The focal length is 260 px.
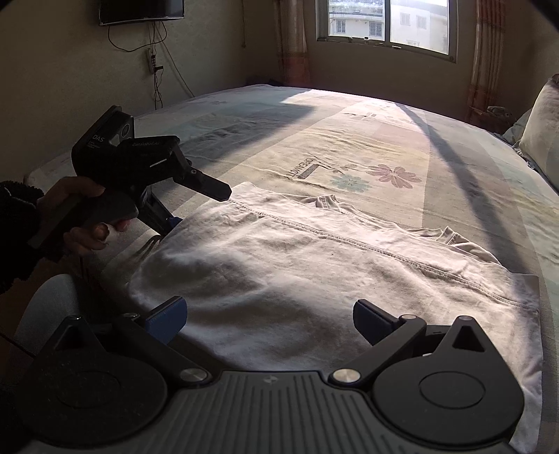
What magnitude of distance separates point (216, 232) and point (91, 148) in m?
0.19

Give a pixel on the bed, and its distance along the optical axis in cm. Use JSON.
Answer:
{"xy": [349, 139], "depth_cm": 61.1}

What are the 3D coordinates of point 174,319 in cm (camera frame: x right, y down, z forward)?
(-4.7, 3.9, 11.7)

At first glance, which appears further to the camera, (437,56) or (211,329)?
(437,56)

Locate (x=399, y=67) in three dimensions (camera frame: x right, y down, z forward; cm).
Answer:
(119.5, -160.4, 180.2)

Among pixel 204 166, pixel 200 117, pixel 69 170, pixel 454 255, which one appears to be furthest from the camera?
pixel 200 117

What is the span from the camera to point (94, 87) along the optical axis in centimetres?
116.5

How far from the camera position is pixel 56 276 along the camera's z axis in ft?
0.97

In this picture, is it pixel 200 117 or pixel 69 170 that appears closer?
pixel 69 170

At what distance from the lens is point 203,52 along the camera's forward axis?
1.79 metres

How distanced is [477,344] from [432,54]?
270.5 cm

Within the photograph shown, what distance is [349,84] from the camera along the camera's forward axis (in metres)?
2.13

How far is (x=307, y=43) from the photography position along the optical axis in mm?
2082

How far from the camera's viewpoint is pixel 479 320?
193 millimetres

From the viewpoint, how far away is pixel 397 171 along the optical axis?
1.561 feet

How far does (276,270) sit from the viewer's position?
27.5cm

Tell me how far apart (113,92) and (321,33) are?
2073mm

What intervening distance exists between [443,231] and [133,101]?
1952 mm
